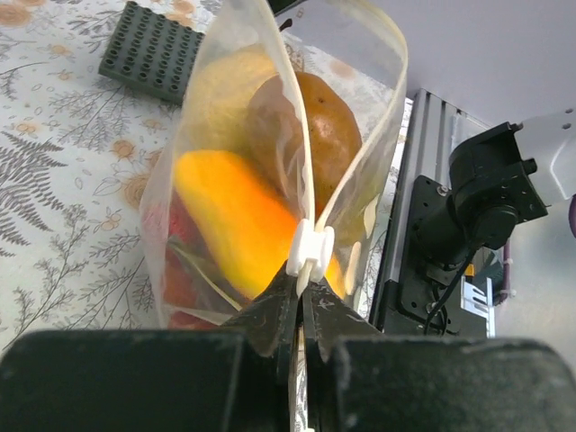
Q1. What is the depth value of the zipper seen at (310, 252)?
1. 4.8 inches
2. 1.0 inches
3. 2.2 inches
A1. 1

Q2. Which is at a greater distance from the camera, the spot at (47, 156) or the spot at (329, 151)?
1. the spot at (47, 156)
2. the spot at (329, 151)
A2. 1

Q3. Which is the more distant of the spot at (32, 224) and the spot at (219, 220)?
1. the spot at (32, 224)
2. the spot at (219, 220)
A3. 1

Q4. Determine whether the spot at (300, 291) or the spot at (460, 159) is closer to the camera.
1. the spot at (460, 159)
2. the spot at (300, 291)
A4. 2

Q5. In this image, is the spot at (121, 166) over 20 inches away from the camera?
1. No
2. Yes
A5. 1

Q6. Can you measure the zipper seen at (310, 252) to the spot at (47, 156)?
1. 25.9 inches
2. 12.6 inches
3. 18.1 inches
A6. 2

Q7. how far is the spot at (121, 166) from the spot at (32, 224) in real life
1. 2.0 inches
2. 3.5 inches
A7. 2

